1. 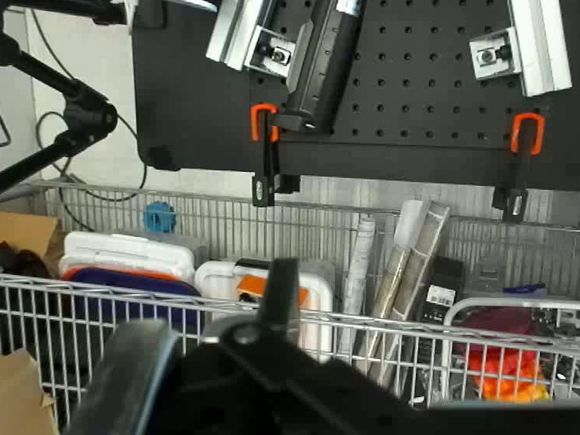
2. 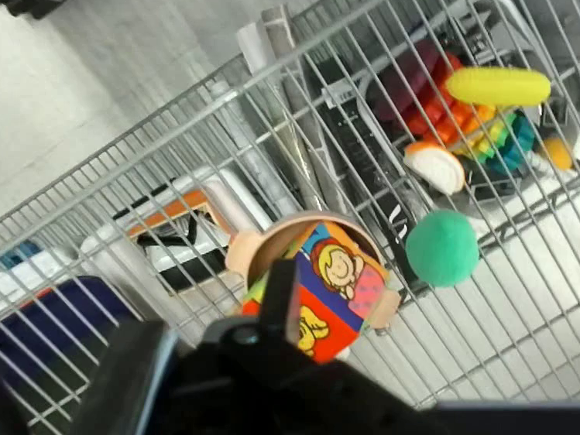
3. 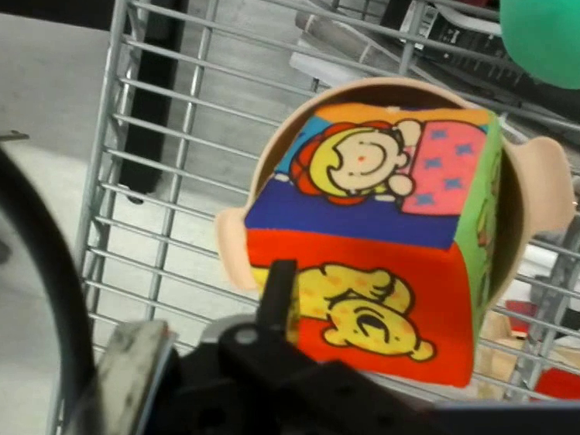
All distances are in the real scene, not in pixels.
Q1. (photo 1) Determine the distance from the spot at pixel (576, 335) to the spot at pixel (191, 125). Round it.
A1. approximately 81 cm

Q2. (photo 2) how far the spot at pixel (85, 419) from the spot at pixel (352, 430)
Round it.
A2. approximately 4 cm

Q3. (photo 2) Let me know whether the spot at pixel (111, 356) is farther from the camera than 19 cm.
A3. nope

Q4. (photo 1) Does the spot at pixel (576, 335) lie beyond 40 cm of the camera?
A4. yep

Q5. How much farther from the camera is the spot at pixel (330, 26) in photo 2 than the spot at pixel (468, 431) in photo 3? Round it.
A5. 40 cm

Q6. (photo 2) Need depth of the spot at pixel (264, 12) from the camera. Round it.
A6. approximately 102 cm

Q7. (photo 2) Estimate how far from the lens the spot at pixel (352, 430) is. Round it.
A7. approximately 8 cm

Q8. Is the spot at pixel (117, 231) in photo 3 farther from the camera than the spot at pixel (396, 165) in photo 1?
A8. yep

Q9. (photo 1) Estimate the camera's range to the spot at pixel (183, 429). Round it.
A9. approximately 11 cm

